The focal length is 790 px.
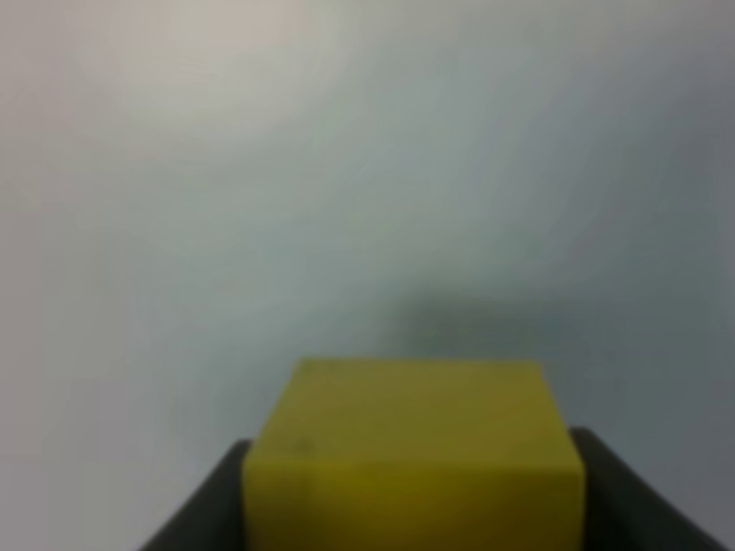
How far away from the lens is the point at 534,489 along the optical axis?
10.1 cm

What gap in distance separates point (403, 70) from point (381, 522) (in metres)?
0.10

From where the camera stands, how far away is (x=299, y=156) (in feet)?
0.57

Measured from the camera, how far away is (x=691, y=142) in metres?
0.17

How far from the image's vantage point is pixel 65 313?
0.18 meters

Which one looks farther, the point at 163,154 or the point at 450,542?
the point at 163,154

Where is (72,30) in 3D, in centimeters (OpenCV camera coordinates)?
(-6.4, -5.3, 17.4)

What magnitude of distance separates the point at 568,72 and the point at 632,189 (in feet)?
0.10

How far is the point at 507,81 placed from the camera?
16.9cm

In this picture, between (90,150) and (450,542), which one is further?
(90,150)

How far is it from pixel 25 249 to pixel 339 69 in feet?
0.27

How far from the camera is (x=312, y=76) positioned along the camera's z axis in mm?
171

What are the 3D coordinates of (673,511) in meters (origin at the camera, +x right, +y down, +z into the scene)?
(0.040, 0.031, 0.104)

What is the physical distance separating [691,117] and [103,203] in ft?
0.43

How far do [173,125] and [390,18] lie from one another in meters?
0.05

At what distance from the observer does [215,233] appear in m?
0.18

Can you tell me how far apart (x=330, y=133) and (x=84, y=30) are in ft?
0.19

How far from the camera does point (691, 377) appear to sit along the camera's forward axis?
0.18 m

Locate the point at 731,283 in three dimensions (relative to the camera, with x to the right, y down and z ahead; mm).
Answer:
(82, 2, 179)

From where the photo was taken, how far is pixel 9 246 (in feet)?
0.61
